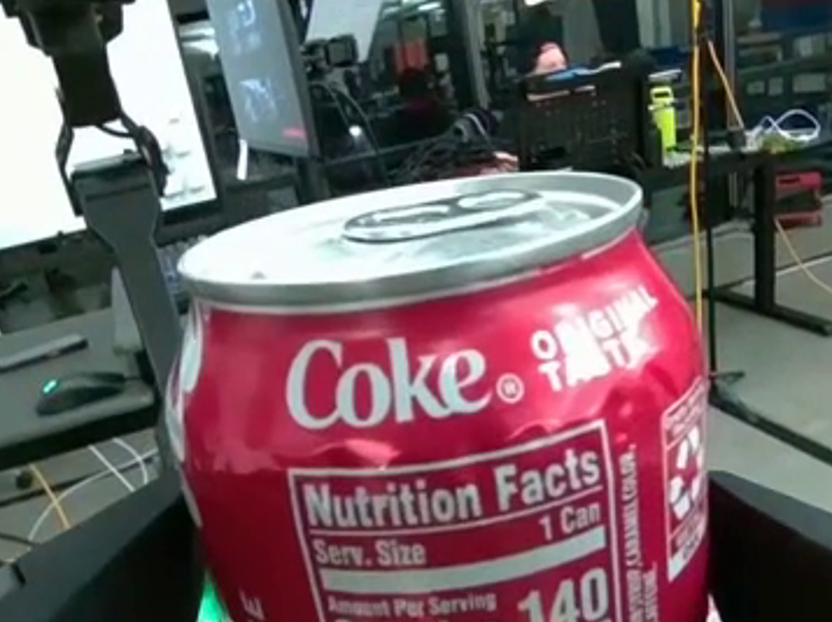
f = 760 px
* **horizontal and vertical end effector correction for the red can at (439, 401):** Left 7 millimeters, up 30 millimeters.
* **estimated depth of the red can at (439, 401):** 66 millimeters.
